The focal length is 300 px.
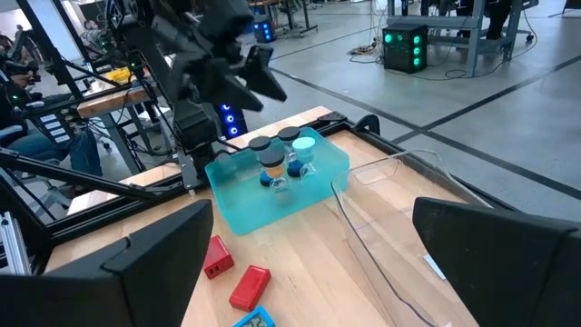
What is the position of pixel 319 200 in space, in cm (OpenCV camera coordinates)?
(5.7, 7.3, 55.9)

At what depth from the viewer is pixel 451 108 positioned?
2.50 m

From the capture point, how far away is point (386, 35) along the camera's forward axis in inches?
135.50

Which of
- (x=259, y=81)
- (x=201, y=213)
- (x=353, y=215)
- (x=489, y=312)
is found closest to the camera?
(x=489, y=312)

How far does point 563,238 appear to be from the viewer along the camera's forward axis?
6.1cm

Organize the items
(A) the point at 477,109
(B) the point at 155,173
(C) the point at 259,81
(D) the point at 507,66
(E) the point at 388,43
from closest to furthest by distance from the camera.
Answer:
1. (C) the point at 259,81
2. (B) the point at 155,173
3. (A) the point at 477,109
4. (D) the point at 507,66
5. (E) the point at 388,43

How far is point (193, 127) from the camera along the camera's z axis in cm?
61.0

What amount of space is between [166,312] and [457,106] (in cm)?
288.8

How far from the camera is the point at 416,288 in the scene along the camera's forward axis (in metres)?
0.38

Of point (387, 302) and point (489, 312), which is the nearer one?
point (489, 312)

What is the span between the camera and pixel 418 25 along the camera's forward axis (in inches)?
125.98

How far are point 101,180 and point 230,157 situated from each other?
0.863ft

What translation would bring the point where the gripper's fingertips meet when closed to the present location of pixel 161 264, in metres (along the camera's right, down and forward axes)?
(-0.042, 0.007, -0.037)

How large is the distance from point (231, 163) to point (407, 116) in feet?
7.29

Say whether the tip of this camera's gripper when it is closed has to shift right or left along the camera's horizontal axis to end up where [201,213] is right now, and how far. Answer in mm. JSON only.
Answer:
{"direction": "left", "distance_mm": 40}

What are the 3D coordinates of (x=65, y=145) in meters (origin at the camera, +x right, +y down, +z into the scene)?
(-1.348, -0.094, 1.764)

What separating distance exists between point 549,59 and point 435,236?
3943 mm

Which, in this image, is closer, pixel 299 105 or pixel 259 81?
pixel 259 81

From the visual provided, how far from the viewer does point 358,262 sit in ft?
1.42

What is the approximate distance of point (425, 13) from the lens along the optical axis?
3.35 meters

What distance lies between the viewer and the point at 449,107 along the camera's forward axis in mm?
2519

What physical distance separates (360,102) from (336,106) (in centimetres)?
24.8

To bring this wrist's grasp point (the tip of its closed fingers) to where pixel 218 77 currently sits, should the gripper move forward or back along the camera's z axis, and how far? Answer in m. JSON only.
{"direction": "forward", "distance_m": 0.247}

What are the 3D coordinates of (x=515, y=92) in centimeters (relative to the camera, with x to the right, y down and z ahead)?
(195.1, -59.7, 251.8)

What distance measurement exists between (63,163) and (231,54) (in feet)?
6.34

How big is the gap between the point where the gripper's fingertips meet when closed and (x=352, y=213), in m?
0.43
